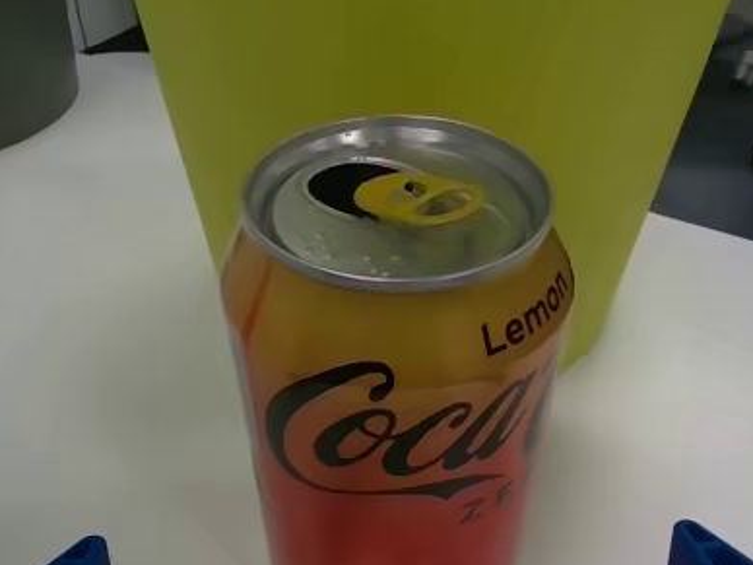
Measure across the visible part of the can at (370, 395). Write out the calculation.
Actual size ≈ 5.4 cm
Endpoints: (249, 419), (554, 361)
Apparent size = √((554 − 249)² + (419 − 361)²) = 310 px
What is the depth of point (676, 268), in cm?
31.2
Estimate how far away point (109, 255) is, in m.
0.32
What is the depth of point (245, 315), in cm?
12.4
